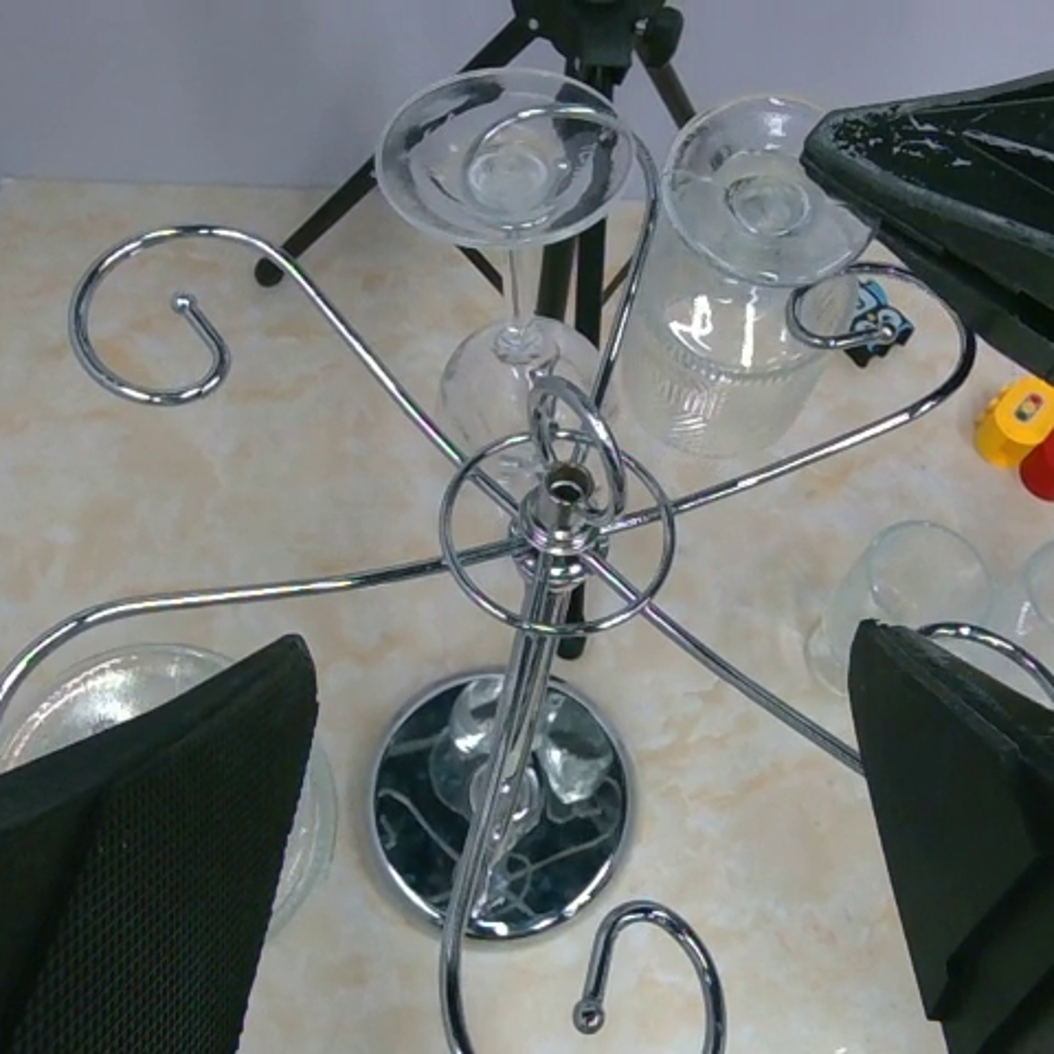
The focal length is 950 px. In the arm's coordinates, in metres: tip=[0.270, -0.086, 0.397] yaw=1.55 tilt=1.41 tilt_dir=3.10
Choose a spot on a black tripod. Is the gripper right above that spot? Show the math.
Black tripod: at (596, 42)
Spot straight below the gripper: (495, 950)
Offset right in the picture ≈ 0.012 m
Offset up in the picture ≈ 0.323 m
Picture right, in the arm's axes = (cos(yaw), sin(yaw)) = (cos(1.55), sin(1.55)) = (0.021, 1.000)
Picture up, in the arm's axes = (-sin(yaw), cos(yaw)) = (-1.000, 0.021)
Move = offset right × picture right + offset up × picture up = 0.012 × (0.021, 1.000) + 0.323 × (-1.000, 0.021) = (-0.323, 0.019) m
New position = tip + move = (0.270, -0.086) + (-0.323, 0.019) = (-0.053, -0.067) m
Distance to move = √((-0.323)² + 0.019²) = 0.324 m
Lined up (within 0.02 m)? 0.324 ≥ 0.02, so no
